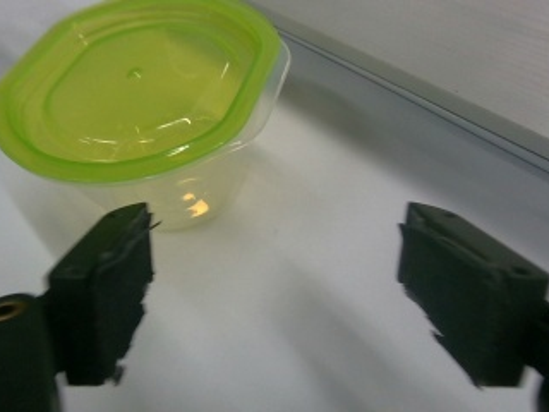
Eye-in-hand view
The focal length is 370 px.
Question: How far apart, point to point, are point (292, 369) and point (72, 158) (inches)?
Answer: 4.2

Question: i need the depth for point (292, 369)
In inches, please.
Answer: 5.3

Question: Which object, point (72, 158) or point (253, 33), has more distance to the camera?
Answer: point (253, 33)

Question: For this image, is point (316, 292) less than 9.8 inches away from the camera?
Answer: Yes

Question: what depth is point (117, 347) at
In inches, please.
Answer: 2.9

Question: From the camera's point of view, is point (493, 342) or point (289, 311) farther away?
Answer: point (289, 311)

